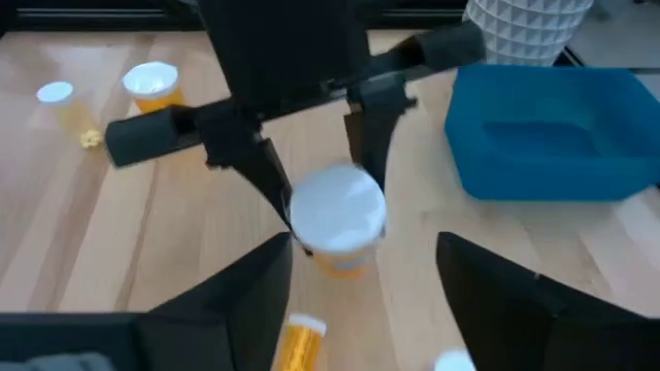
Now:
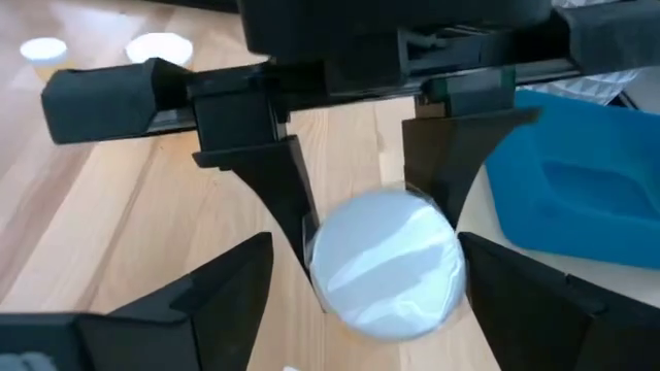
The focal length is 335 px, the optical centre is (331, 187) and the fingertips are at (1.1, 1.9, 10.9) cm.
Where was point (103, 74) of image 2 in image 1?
[139, 121]
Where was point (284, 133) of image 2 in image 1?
[260, 139]
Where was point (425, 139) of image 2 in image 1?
[354, 127]
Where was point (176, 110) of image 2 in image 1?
[190, 134]
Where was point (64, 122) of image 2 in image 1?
[121, 153]
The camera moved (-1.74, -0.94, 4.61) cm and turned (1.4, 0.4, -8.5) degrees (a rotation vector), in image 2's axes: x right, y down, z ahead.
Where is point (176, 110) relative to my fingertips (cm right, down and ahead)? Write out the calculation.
In image 1: (190, 134)
Lens distortion: too large to triangulate
Depth by eye ≈ 9.7 cm
Right of the camera = (x - centre x) · depth / focal length = (176 - 331) · 9.7 / 335 = -4.5 cm
Down from the camera = (y - centre y) · depth / focal length = (110 - 187) · 9.7 / 335 = -2.2 cm
From the fingertips = (right, down, depth) - fingertips = (-4.5, -2.2, 9.7) - (1.1, 1.9, 10.9) = (-5.6, -4.1, -1.2) cm
If I closed now, would that point be between the fingertips? no
